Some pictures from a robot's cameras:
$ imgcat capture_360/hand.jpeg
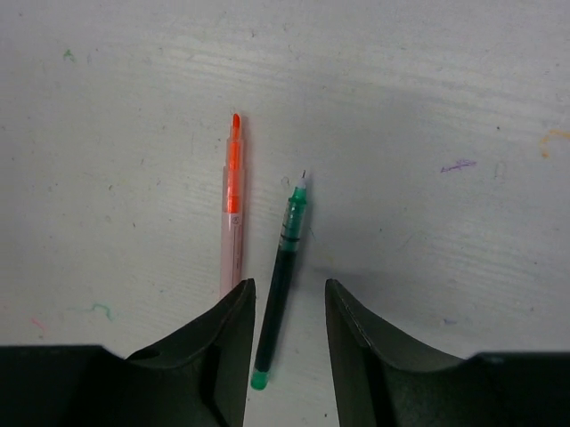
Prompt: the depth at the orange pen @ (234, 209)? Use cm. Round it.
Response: 17 centimeters

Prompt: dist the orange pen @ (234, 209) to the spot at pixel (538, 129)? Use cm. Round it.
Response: 13 centimeters

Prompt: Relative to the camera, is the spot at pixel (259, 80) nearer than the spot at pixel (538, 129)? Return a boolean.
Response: false

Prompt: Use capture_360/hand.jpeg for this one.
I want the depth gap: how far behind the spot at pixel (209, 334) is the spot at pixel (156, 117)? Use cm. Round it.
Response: 9 centimeters

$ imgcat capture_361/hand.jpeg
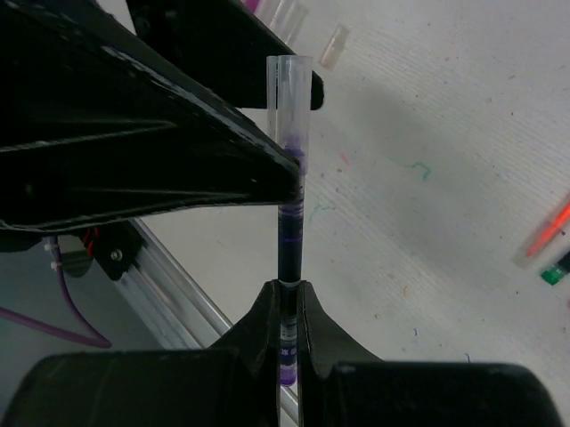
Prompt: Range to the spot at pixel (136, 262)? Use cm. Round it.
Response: 41 centimeters

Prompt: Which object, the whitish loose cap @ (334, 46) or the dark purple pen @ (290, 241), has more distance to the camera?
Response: the whitish loose cap

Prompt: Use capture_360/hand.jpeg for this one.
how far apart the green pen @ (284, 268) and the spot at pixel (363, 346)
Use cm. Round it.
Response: 9 centimeters

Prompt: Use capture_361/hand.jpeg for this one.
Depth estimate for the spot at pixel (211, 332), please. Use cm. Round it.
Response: 36 centimeters

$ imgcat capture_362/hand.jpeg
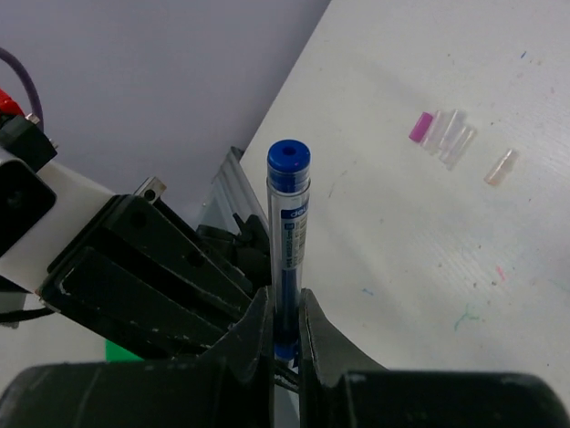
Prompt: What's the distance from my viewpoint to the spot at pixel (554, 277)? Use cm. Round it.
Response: 26 centimeters

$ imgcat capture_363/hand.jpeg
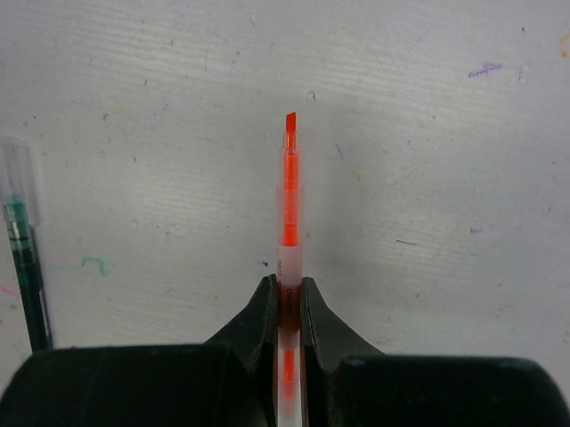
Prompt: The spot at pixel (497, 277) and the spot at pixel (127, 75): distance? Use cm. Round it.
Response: 20 centimeters

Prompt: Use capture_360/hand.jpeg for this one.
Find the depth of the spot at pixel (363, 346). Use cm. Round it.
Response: 8 centimeters

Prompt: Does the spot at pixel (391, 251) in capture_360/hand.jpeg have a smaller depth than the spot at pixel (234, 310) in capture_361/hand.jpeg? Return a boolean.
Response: true

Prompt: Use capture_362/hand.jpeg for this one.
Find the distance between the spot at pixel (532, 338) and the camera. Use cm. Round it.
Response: 26 centimeters

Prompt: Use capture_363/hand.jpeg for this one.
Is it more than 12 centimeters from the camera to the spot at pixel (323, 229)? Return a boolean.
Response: true

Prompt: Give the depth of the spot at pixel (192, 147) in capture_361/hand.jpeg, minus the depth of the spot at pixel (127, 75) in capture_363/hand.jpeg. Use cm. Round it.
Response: -8 centimeters

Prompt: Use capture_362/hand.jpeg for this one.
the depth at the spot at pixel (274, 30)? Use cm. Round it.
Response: 62 centimeters

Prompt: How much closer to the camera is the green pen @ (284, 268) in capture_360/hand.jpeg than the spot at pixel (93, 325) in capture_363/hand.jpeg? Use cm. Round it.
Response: 4 centimeters

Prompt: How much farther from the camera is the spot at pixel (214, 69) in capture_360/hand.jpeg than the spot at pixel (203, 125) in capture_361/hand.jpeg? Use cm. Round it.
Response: 8 centimeters

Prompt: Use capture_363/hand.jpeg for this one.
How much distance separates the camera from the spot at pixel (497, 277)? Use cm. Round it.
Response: 17 centimeters

